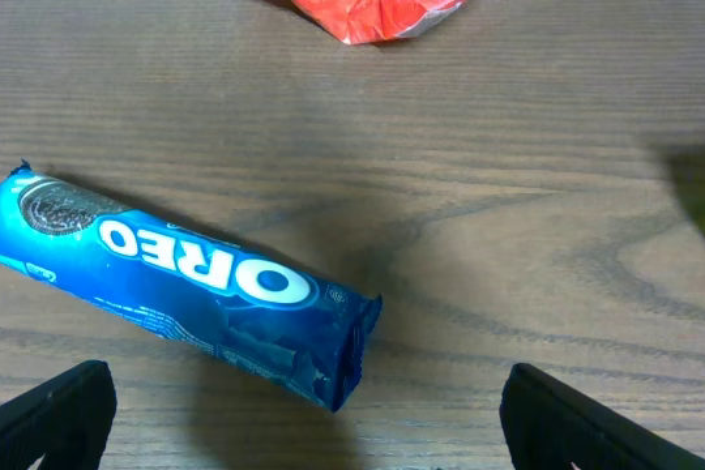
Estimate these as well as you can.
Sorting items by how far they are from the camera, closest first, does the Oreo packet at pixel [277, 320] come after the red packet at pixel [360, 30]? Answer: no
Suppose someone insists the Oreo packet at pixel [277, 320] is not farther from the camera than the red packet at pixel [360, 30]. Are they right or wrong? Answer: right
